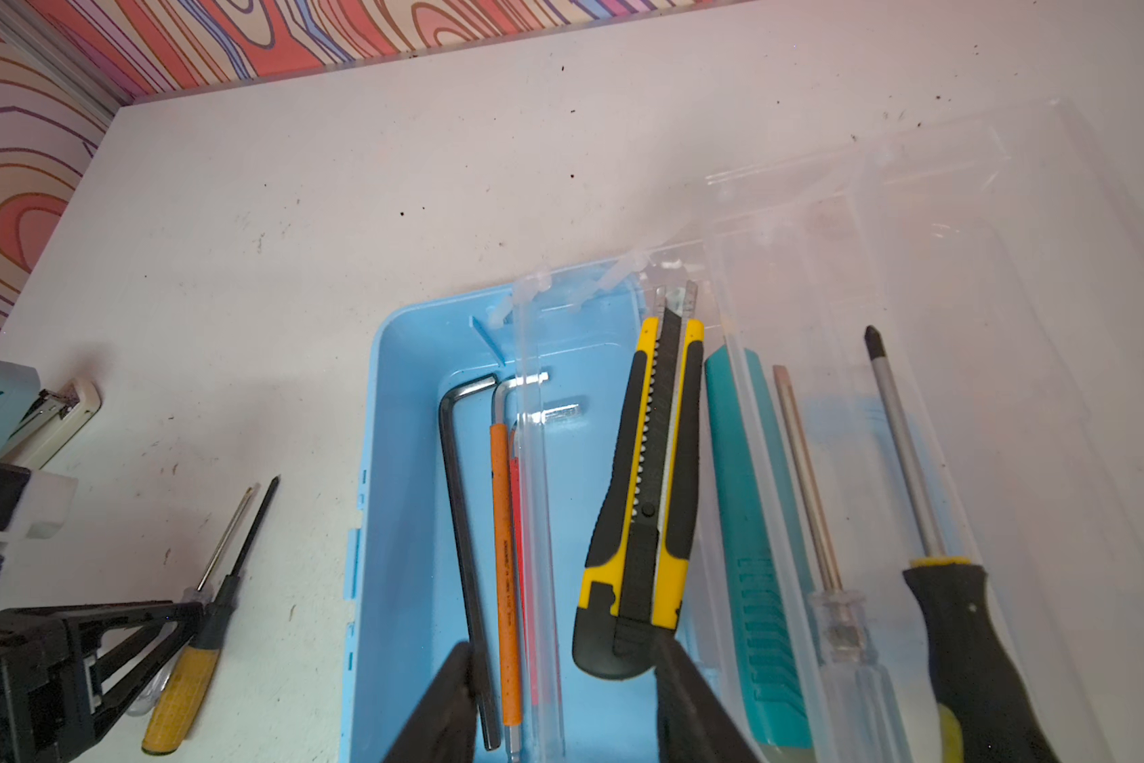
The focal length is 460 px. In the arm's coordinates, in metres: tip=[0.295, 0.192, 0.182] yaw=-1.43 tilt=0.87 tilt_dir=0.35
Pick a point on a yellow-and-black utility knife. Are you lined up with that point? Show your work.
Yellow-and-black utility knife: at (635, 566)
Where the gripper would land if lowered vertically: (606, 636)
Offset right in the picture ≈ 0.012 m
Offset up in the picture ≈ 0.022 m
Picture right, in the arm's axes = (cos(yaw), sin(yaw)) = (cos(-1.43), sin(-1.43)) = (0.140, -0.990)
Picture up, in the arm's axes = (-sin(yaw), cos(yaw)) = (0.990, 0.140)
Move = offset right · picture right + offset up · picture up = 0.012 · (0.140, -0.990) + 0.022 · (0.990, 0.140) = (0.023, -0.009) m
New position = tip + move = (0.295, 0.192) + (0.023, -0.009) = (0.318, 0.183) m
Length of the move = √(0.023² + (-0.009)²) = 0.025 m
Lined up (within 0.02 m)? 0.025 ≥ 0.02, so no
